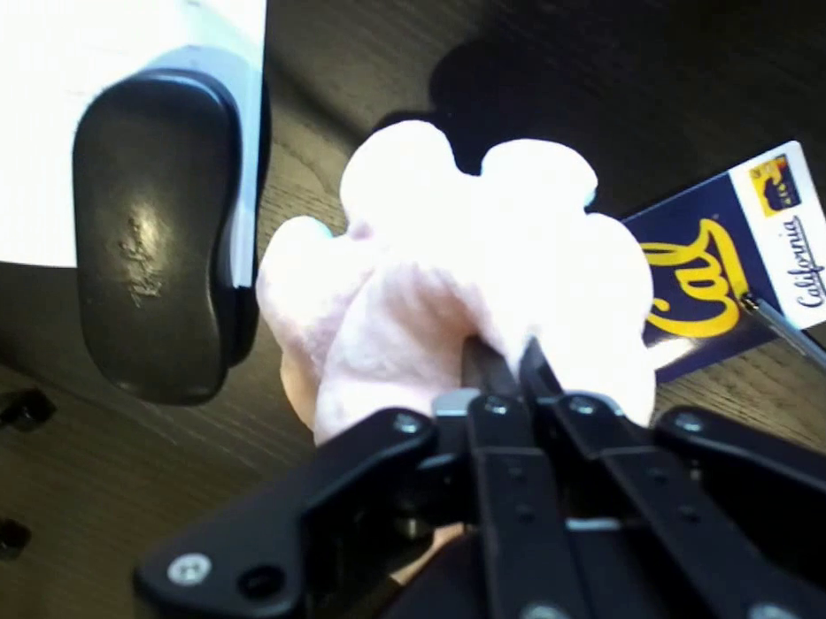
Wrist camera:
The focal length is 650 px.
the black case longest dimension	17.5 centimetres
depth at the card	31.6 centimetres
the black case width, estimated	8.4 centimetres
